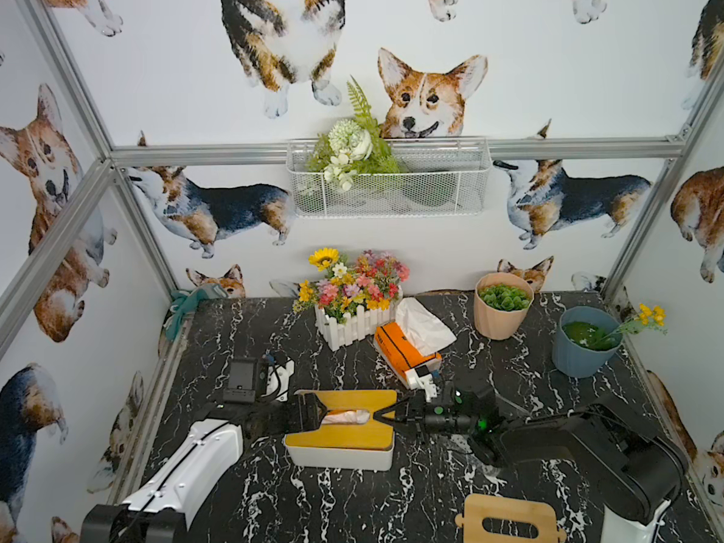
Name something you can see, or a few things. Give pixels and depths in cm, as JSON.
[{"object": "blue pot with yellow flowers", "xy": [586, 339], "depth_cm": 105.5}, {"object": "teal cloth in corner", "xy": [181, 299], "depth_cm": 120.8}, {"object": "white flower green fern bouquet", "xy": [353, 152], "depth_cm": 79.0}, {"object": "white fence flower planter", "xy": [357, 296], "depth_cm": 103.2}, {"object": "orange tissue pack by flowers", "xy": [397, 347], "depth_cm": 104.3}, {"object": "peach pot with succulent", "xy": [502, 301], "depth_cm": 104.8}]
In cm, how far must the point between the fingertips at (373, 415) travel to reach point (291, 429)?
16.0
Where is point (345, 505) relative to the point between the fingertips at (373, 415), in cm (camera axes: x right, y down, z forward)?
-5.6, 17.8, 2.0
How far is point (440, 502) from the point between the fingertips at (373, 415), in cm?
21.7
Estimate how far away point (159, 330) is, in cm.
120.1
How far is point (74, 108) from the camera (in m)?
0.844
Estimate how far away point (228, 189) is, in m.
1.028
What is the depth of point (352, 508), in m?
0.883
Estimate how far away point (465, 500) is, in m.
0.881
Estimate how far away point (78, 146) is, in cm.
87.7
